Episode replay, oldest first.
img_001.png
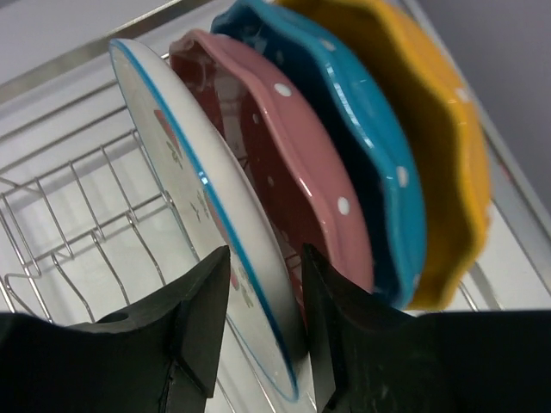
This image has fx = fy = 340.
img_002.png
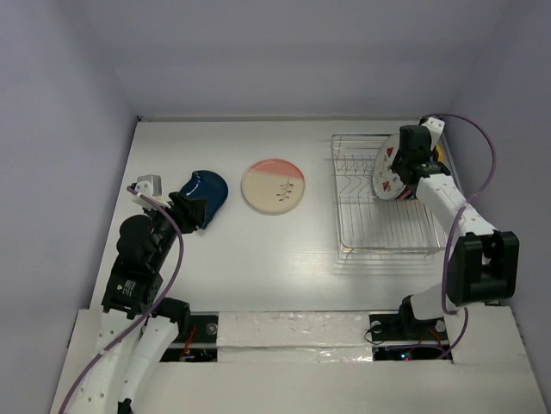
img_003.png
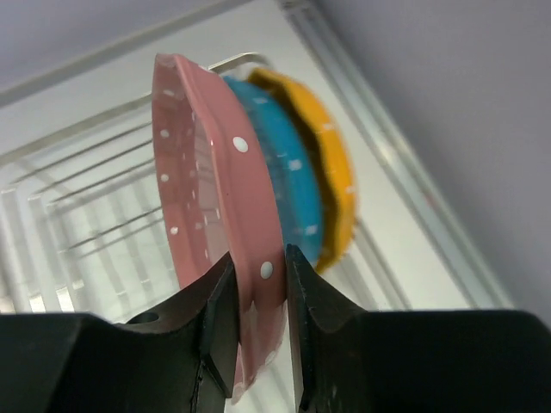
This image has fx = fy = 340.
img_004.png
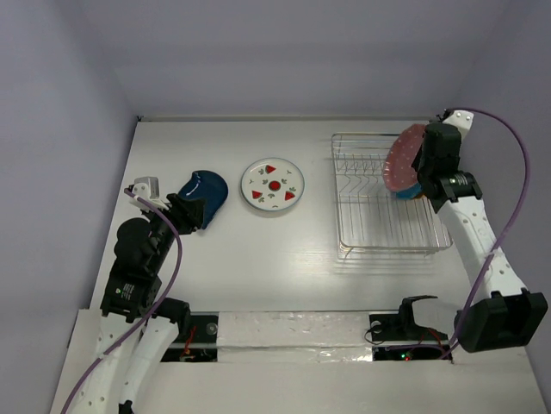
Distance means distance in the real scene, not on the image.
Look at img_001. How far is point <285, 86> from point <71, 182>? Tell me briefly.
Estimated: 27.2 cm.
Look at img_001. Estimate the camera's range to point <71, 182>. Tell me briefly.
It's roughly 31.3 cm from the lens.
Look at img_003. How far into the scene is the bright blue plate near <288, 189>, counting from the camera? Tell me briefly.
The bright blue plate near <288, 189> sits about 22.8 cm away.
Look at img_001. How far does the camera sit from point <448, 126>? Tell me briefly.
The depth is 11.7 cm.
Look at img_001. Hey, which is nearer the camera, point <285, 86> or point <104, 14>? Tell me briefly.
Looks like point <285, 86>.
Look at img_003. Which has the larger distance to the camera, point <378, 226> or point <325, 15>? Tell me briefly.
Point <325, 15>.
